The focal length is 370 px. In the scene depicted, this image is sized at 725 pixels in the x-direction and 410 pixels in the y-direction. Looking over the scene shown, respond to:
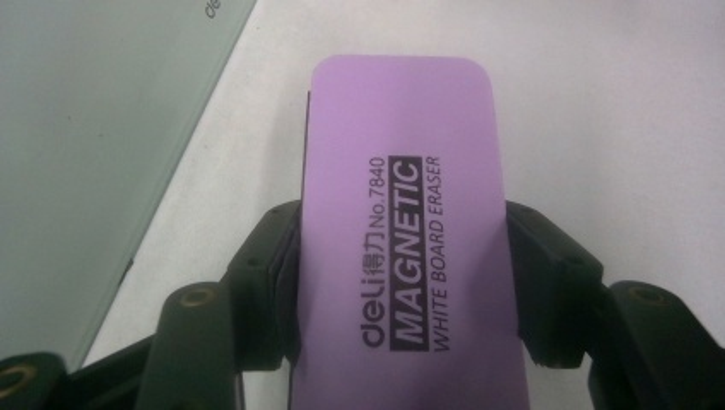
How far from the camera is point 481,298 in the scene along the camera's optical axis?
76 millimetres

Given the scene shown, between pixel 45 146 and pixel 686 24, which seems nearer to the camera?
pixel 45 146

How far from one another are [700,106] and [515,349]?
0.408ft

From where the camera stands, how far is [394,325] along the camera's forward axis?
0.073 metres

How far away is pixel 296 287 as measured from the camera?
0.248 ft

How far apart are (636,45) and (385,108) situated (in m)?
0.119

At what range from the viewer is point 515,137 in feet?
0.422

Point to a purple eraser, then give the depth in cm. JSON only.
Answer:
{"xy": [407, 248], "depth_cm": 7.8}

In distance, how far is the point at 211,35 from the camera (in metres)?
0.131

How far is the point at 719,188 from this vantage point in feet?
0.400

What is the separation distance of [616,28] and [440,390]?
15.1 centimetres

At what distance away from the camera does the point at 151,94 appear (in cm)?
11.4

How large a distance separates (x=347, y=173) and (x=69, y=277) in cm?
8.3

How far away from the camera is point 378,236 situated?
0.078m

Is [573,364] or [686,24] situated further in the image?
[686,24]

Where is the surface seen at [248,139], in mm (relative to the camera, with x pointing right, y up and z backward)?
(-40, 23, -129)

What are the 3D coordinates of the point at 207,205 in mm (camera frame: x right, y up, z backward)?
(-51, 0, -121)

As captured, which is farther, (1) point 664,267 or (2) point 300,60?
(2) point 300,60
